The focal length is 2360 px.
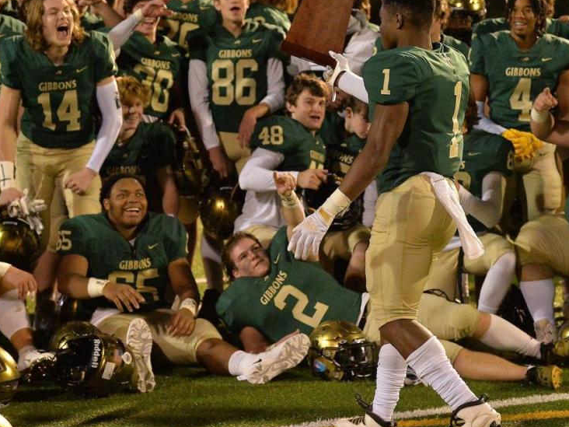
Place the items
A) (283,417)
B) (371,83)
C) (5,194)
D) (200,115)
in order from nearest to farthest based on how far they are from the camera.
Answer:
(371,83)
(283,417)
(5,194)
(200,115)

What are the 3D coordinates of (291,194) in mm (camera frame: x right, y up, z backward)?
(34, 88, -10735)

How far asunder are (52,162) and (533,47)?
2.79 m

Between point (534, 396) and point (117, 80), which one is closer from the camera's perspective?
point (534, 396)

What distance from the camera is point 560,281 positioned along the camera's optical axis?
15.7m

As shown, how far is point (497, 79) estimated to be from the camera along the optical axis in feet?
43.2

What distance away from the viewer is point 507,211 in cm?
1279

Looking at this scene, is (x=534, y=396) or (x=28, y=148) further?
(x=28, y=148)

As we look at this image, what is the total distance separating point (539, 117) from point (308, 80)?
1.24 metres

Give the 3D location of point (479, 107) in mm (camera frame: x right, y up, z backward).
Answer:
(1097, 595, -13274)

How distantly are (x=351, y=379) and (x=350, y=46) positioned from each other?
3302mm

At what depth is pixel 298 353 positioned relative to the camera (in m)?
10.4

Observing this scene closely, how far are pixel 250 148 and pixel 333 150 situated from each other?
0.47 meters

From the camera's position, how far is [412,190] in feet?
26.3

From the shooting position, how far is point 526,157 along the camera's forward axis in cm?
1230

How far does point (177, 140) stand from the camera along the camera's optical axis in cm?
1319

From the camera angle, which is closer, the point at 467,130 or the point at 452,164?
the point at 452,164

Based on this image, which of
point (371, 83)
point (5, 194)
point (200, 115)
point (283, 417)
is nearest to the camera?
point (371, 83)

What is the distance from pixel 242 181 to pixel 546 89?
1730mm

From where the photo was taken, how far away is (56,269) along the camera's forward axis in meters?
12.0

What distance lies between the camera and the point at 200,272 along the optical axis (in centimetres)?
1718

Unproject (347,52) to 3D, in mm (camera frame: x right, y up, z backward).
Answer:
(355, 913, -13382)

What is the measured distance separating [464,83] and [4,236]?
357 cm
